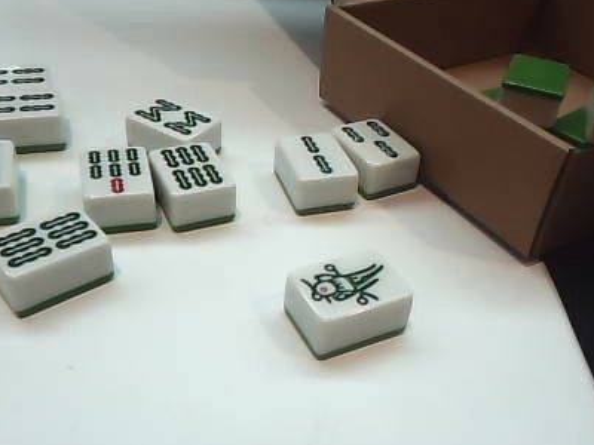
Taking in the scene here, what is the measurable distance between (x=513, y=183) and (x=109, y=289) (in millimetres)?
187

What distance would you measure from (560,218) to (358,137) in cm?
11.1

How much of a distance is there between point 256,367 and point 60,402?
72 millimetres

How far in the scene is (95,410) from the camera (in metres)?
0.238

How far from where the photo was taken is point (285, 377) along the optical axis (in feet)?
0.841

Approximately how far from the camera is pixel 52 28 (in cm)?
50.3

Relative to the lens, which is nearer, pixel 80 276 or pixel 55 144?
pixel 80 276

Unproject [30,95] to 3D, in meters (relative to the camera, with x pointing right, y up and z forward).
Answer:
(-0.148, 0.070, 0.373)

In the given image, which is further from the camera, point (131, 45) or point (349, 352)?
point (131, 45)

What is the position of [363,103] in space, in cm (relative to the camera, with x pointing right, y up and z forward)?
(3.9, 7.0, 39.8)

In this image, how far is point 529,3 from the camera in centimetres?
49.7

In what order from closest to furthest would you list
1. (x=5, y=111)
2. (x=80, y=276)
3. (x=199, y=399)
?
(x=199, y=399)
(x=80, y=276)
(x=5, y=111)

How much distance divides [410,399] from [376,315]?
34 mm

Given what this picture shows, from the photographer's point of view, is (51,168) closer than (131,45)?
Yes

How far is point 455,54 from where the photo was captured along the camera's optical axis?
0.488 m

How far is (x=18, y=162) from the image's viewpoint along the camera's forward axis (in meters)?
0.359

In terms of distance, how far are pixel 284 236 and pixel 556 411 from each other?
141 mm

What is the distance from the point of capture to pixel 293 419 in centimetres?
24.2

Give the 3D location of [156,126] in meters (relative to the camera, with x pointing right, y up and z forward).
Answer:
(-0.074, 0.051, 0.356)

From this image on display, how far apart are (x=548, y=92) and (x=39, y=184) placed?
27.2cm

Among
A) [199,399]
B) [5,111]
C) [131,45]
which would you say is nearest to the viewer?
[199,399]

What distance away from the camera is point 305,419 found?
0.242m

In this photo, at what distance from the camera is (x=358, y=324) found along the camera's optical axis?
0.262 metres
